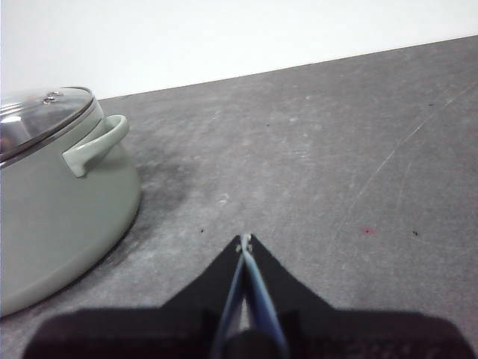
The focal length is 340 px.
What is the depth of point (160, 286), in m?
0.295
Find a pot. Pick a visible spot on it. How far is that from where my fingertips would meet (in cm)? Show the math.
Where the fingertips would meet: pixel (244, 243), depth ≈ 13.4 cm
Pot: pixel (69, 176), depth ≈ 28.2 cm
Ahead = object depth - fingertip depth = 28.2 - 13.4 = 14.8 cm
Right of the fingertips ≈ -14.7 cm
Down from the fingertips ≈ -2.8 cm
Straight-line distance = √(ahead² + right² + down²) = √(14.8² + (-14.7)² + (-2.8)²) = 21.0 cm
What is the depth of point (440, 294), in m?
0.229
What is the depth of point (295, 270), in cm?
27.5
